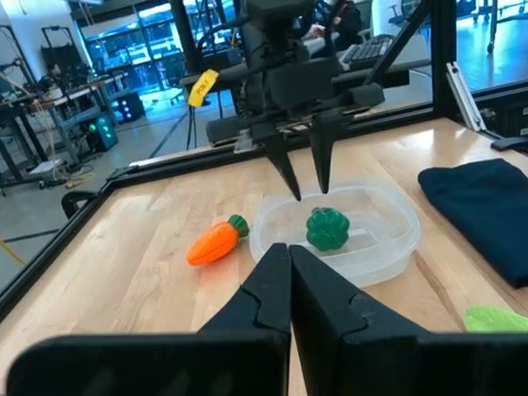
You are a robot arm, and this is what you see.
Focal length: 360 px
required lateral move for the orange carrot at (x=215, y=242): left
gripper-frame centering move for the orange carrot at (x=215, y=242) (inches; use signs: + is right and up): (-3, -6)
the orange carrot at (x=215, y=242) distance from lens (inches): 17
